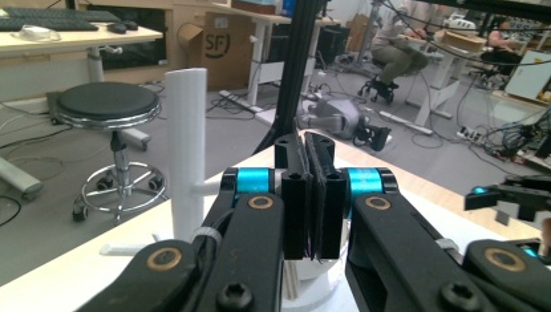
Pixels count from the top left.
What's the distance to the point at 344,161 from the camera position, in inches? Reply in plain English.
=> About 25.5 in.
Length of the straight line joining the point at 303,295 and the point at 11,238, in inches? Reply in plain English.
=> Looks like 48.0 in.
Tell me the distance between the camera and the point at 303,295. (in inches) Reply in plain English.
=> The camera is 12.5 in from the point at 303,295.
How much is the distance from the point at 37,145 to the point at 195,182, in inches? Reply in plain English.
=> Around 71.3 in.
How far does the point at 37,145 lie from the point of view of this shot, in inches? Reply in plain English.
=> Roughly 59.6 in from the viewpoint.
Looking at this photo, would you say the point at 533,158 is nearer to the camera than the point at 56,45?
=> no
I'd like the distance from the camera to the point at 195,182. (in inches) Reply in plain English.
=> Depth: 6.6 in.
